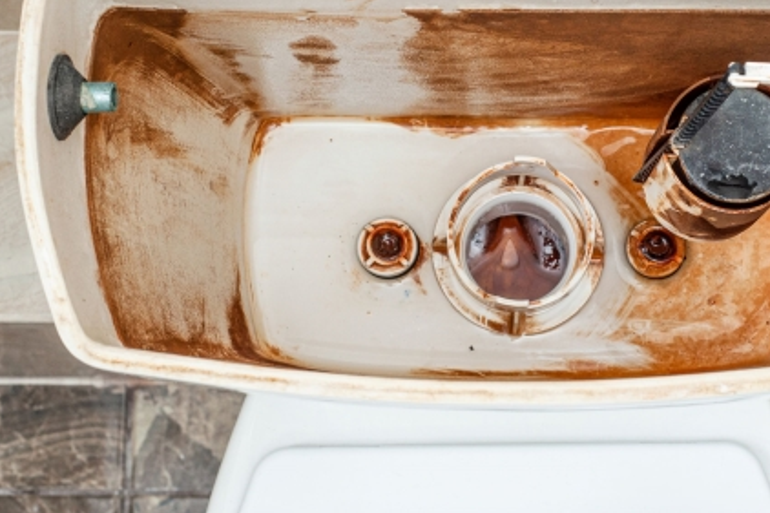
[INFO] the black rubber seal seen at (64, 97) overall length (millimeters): 31
